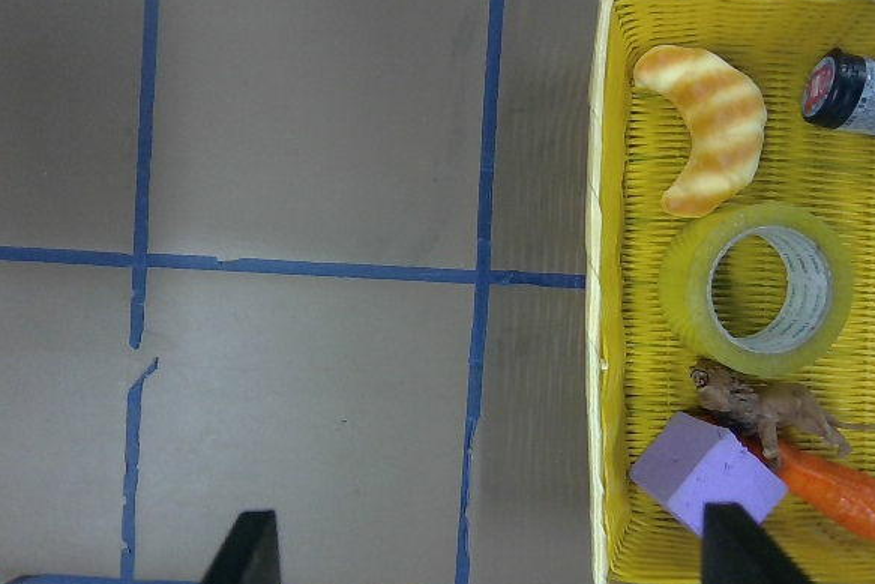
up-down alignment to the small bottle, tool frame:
140 millimeters up
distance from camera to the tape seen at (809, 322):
450 millimeters
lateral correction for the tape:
229 millimeters right
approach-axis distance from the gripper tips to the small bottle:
293 millimeters
